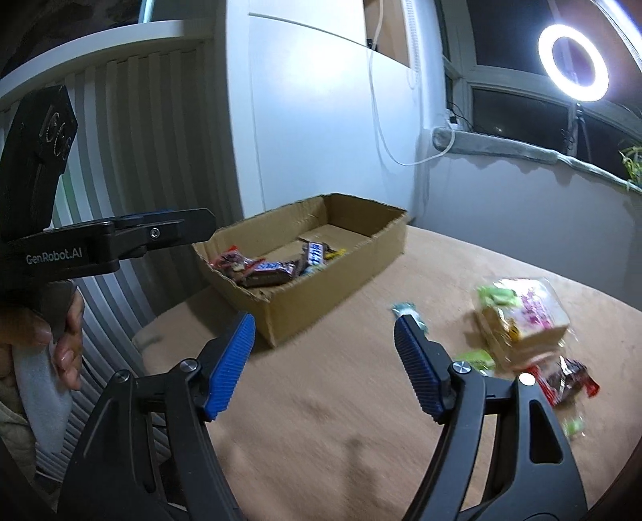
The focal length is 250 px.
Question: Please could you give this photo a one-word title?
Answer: Snacks

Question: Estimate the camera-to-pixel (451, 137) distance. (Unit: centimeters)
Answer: around 63.5 centimeters

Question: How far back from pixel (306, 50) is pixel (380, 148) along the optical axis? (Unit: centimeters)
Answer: around 24.6 centimeters

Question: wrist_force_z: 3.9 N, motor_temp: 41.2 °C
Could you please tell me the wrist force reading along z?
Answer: 3.9 N

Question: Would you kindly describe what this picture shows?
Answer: A black gripper with blue pads reaches over a table holding an open box of wrapped snacks and a few other packaged items, with a glowing ring light by the window and a hand holding another gripper device on the left.

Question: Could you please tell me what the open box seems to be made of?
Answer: Brown cardboard

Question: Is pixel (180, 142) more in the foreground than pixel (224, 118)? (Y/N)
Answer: N

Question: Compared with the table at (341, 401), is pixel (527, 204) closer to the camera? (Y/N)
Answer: N

